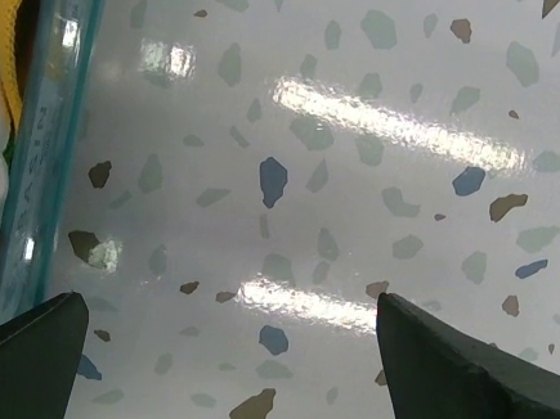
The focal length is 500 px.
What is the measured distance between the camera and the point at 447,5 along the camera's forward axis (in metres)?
0.217

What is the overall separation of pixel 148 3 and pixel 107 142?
0.059 metres

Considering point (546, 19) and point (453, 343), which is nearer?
point (453, 343)

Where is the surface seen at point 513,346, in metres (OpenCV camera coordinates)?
(0.113, 0.067, 0.246)

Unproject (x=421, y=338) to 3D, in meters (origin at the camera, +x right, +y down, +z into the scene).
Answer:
(0.031, 0.029, 0.111)

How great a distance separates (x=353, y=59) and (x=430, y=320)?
13.2 centimetres

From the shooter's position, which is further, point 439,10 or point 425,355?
point 439,10

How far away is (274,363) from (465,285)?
0.096m

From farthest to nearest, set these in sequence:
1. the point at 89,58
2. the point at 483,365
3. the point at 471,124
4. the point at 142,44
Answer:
the point at 471,124 > the point at 142,44 > the point at 89,58 > the point at 483,365

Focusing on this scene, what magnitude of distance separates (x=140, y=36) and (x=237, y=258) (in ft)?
0.336

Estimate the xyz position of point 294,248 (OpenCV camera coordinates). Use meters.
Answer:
(0.006, 0.018, 0.226)

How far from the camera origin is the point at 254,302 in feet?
0.746

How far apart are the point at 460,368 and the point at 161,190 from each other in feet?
0.504

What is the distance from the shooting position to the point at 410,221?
23.0cm

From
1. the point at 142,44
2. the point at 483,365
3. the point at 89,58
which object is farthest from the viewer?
the point at 142,44

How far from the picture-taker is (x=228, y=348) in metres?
0.229

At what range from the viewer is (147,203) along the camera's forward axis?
0.215 meters

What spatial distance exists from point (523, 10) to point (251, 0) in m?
0.117

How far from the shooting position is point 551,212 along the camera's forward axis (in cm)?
23.7

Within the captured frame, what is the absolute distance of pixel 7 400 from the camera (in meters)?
0.096

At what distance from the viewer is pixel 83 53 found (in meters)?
0.127

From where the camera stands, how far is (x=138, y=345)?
0.224 metres

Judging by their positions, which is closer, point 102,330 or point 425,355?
point 425,355
